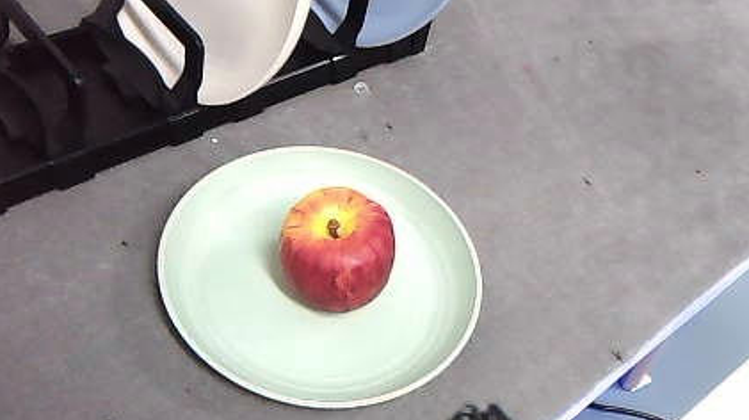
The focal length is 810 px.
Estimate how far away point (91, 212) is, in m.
0.512
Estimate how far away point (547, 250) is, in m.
0.597
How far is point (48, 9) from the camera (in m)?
0.601
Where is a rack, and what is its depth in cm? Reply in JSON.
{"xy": [6, 125], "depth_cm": 50.4}
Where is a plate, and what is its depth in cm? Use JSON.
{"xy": [294, 353], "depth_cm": 49.0}
